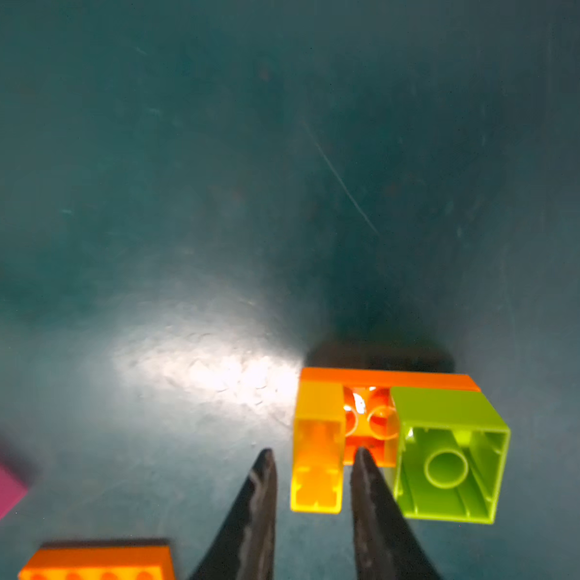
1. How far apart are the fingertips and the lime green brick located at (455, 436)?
1.9in
